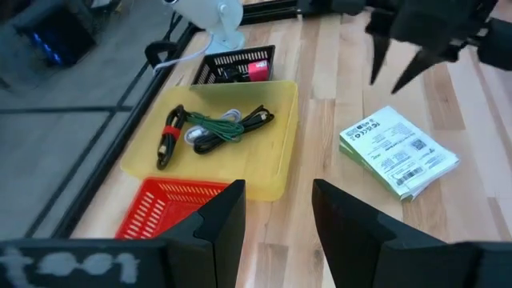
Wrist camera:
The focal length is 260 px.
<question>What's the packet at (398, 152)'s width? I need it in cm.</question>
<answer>From the image, the width of the packet at (398, 152) is estimated at 12 cm.</answer>
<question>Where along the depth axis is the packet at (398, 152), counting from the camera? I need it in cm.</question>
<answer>The packet at (398, 152) is at a depth of 33 cm.</answer>
